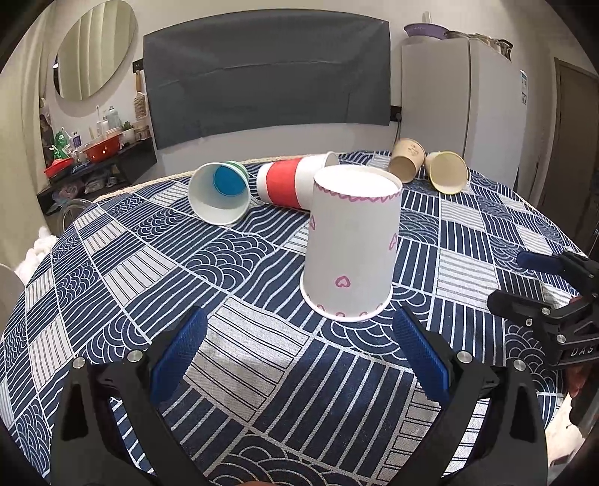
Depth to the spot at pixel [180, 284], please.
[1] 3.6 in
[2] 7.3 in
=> 2
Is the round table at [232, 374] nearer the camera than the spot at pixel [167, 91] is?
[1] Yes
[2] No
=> 1
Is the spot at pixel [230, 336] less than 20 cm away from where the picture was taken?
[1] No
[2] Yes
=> 2
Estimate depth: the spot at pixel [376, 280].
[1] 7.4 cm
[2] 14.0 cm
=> 2
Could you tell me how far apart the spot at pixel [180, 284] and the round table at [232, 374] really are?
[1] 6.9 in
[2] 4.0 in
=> 2
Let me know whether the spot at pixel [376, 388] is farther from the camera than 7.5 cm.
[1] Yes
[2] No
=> 1
